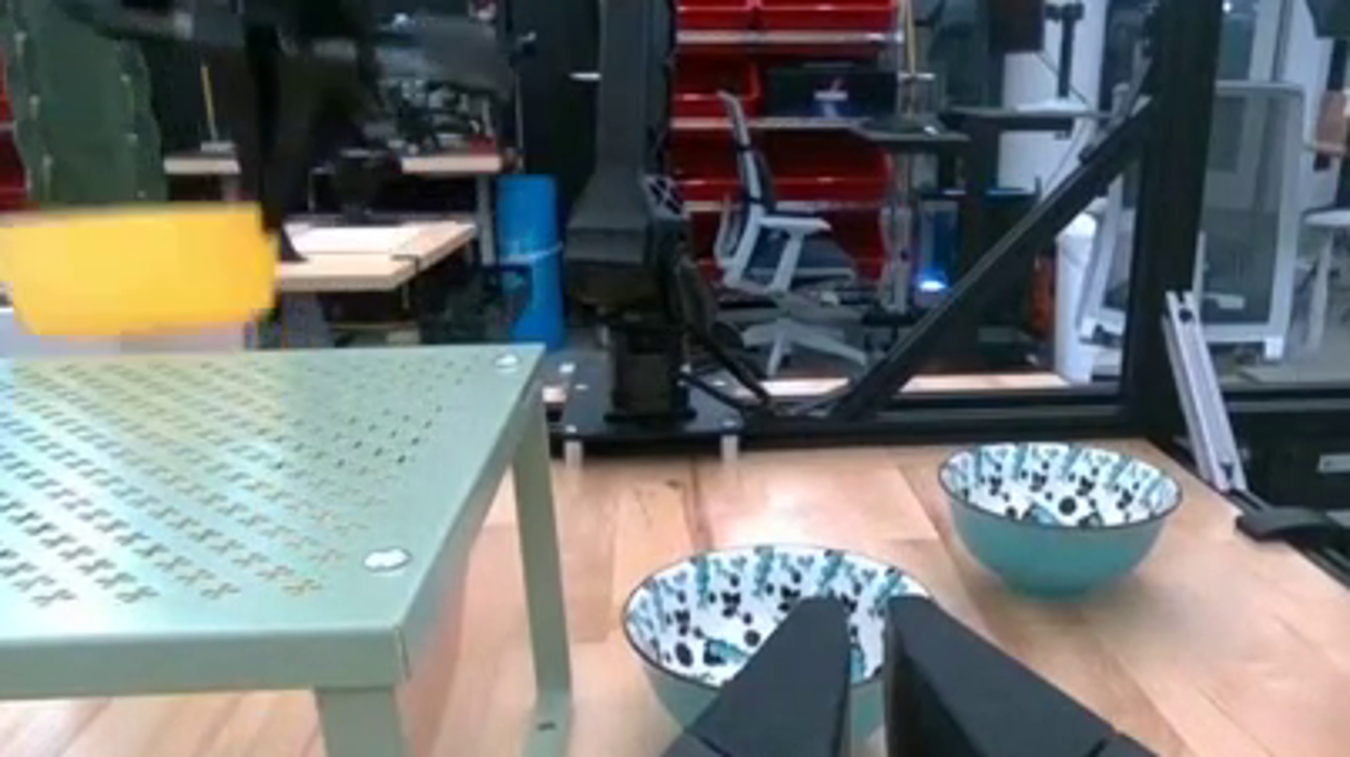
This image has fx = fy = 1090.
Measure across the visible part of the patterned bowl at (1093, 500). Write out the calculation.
Real size ≈ 9.5 cm
Edges: (956, 520), (1164, 520)
Size in the image = 1164 - 956 = 208 px
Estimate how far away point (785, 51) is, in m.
4.411
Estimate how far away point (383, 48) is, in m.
0.463
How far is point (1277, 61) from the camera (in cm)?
440.7
